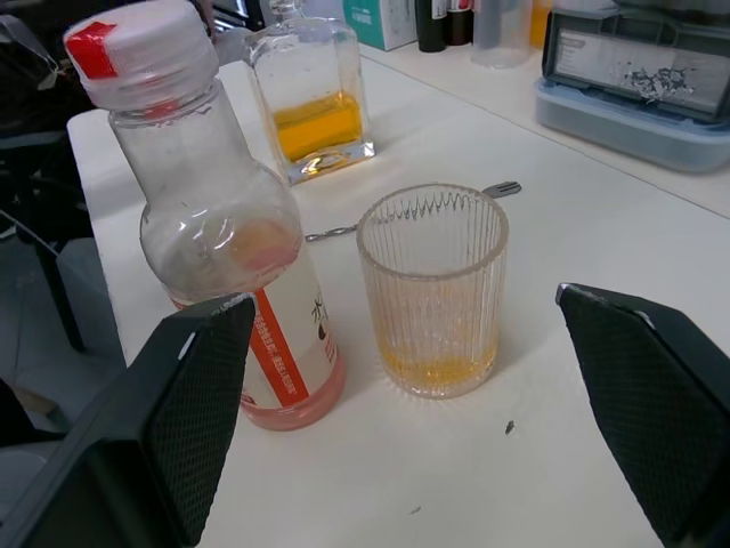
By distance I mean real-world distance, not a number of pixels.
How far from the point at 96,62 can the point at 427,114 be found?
408 mm

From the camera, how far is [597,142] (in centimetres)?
39.9

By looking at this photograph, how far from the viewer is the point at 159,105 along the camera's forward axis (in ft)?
0.438

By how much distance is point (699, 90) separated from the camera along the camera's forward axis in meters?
0.335

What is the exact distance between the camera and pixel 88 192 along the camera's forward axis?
45.8cm

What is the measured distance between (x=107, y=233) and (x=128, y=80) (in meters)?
0.323

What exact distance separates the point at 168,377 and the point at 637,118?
0.405m

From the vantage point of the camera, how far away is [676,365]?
6.5 centimetres

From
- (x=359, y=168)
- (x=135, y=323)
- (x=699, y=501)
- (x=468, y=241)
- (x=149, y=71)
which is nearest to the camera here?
(x=699, y=501)

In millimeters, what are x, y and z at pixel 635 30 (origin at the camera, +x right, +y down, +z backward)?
(212, -185, -350)

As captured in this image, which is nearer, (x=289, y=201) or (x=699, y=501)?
(x=699, y=501)

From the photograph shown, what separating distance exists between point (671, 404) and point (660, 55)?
1.241 ft

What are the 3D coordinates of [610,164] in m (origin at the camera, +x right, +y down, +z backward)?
(0.208, -0.086, -0.379)

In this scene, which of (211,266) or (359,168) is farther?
(359,168)

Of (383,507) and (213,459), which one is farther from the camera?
(383,507)

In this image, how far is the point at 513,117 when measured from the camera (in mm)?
461

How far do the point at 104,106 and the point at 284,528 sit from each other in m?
0.191

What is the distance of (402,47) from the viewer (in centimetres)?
63.9

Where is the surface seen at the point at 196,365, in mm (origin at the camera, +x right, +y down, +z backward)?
(-27, 16, -70)

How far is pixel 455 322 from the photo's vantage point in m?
0.204

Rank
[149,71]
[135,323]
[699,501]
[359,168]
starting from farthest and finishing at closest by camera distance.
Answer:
[359,168] → [135,323] → [149,71] → [699,501]

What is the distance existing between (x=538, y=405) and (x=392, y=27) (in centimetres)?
54.6

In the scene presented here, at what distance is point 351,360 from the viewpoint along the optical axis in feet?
0.901
